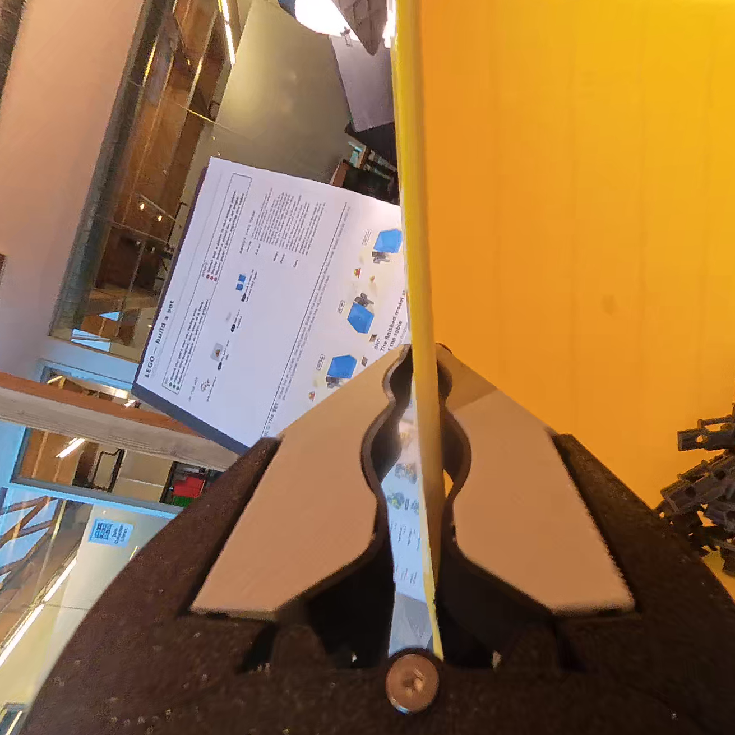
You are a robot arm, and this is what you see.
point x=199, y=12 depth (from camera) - 436.8 cm
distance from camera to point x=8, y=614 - 413.3 cm
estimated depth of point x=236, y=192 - 54.5 cm
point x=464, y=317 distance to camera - 19.6 cm
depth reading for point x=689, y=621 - 5.5 cm
